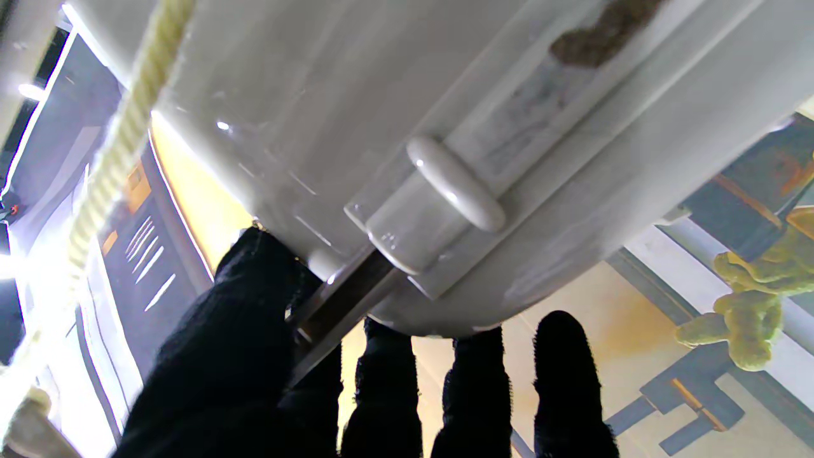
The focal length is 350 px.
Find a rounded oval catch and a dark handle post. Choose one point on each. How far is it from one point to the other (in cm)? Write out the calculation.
Rounded oval catch: at (454, 184), depth ≈ 6.3 cm
Dark handle post: at (336, 306), depth ≈ 8.0 cm
Gap in the image plane ≈ 3.5 cm
Depth gap = 8.0 - 6.3 = 1.7 cm
Total distance = √(gap in the image plane² + depth gap²) = √(3.5² + 1.7²) = 3.9 cm
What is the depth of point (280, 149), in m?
0.072
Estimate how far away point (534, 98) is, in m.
0.059
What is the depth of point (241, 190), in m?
0.078
